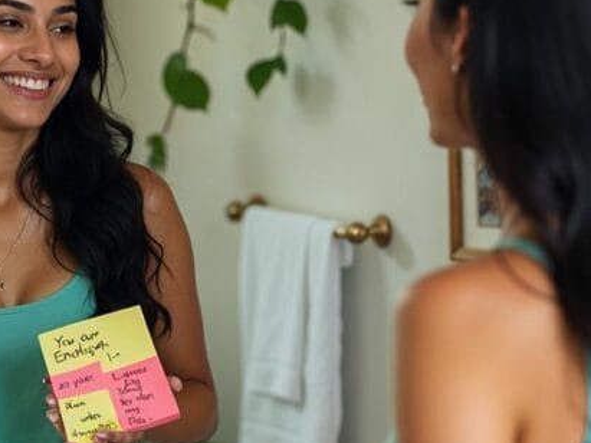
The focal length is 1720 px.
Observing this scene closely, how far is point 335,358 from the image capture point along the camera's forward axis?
1.91 m

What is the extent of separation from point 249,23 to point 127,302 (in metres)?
0.36

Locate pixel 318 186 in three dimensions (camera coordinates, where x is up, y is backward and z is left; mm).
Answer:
(39, -1892, -25)

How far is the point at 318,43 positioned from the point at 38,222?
43cm

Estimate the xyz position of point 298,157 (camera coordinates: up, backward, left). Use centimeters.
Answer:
(7, -188, 0)

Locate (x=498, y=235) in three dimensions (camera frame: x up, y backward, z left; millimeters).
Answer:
(-15, -1900, -221)

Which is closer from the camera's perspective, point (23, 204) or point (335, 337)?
point (23, 204)

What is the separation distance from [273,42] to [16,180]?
384mm

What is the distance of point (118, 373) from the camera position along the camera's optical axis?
1.55 metres

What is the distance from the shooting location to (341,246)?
191 centimetres

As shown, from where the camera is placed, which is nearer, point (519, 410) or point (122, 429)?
point (519, 410)

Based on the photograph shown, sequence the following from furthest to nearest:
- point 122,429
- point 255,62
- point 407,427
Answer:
1. point 255,62
2. point 122,429
3. point 407,427

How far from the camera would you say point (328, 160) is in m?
1.89

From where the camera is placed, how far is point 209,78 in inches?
69.9

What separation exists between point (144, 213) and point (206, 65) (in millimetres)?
180

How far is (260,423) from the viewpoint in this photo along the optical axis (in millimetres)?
1841

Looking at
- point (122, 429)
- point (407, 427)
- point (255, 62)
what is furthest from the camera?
point (255, 62)

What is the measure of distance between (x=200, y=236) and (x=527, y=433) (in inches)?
31.1

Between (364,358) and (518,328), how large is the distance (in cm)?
94

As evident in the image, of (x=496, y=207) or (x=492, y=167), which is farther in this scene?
(x=496, y=207)

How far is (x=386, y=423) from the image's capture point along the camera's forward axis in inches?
74.6

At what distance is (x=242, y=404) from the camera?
5.97ft

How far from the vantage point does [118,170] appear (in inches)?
65.8
